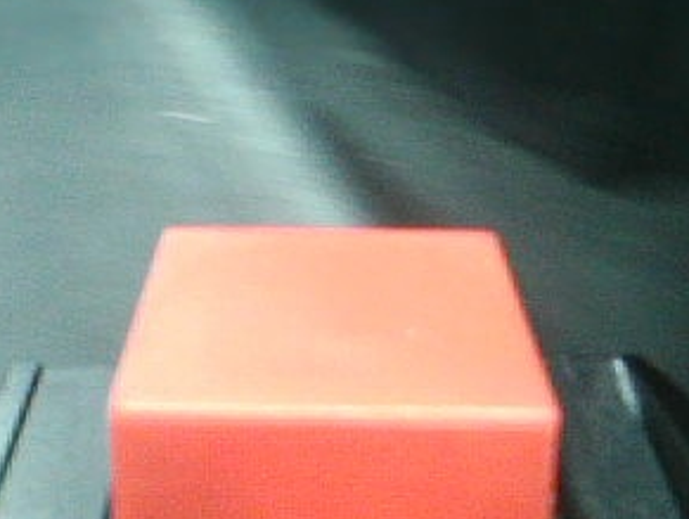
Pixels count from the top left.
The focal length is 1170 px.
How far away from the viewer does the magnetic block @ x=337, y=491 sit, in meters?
0.085 meters from the camera.

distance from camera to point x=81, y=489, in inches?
Point x=81, y=489 sits about 3.5 inches away.

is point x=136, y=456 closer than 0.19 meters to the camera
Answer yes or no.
yes

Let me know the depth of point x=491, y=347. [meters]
Somewhere near 0.091 meters.

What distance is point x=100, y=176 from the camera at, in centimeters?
I'd say 61.9 centimeters.

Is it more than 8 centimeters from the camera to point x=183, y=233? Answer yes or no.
yes

